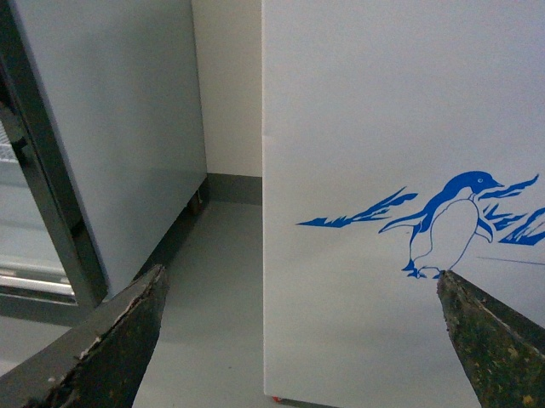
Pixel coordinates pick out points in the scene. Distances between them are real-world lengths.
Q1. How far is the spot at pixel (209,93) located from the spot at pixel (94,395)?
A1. ~96.7 cm

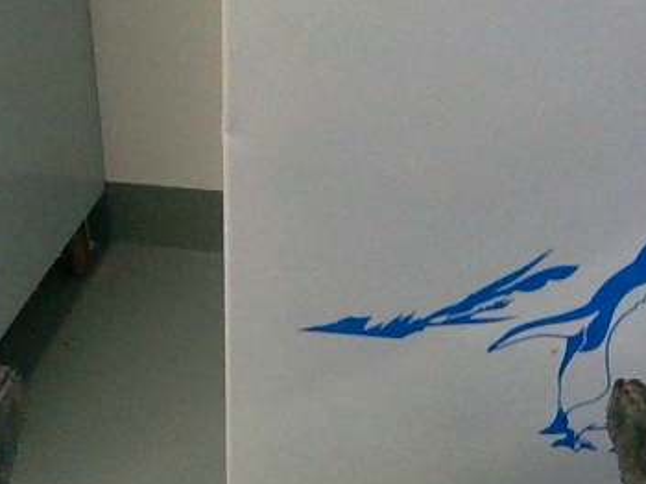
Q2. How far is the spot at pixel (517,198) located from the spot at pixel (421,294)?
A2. ~5.6 cm

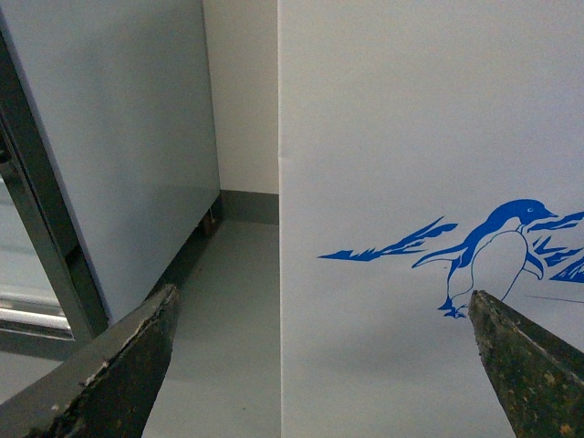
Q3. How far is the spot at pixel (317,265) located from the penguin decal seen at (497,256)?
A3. ~15.3 cm

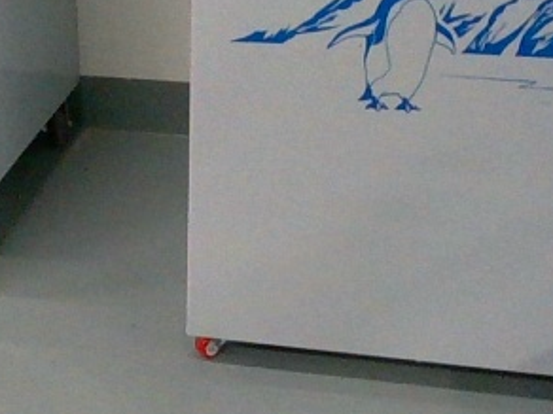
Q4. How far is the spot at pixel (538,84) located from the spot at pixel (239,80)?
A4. ~24.4 cm

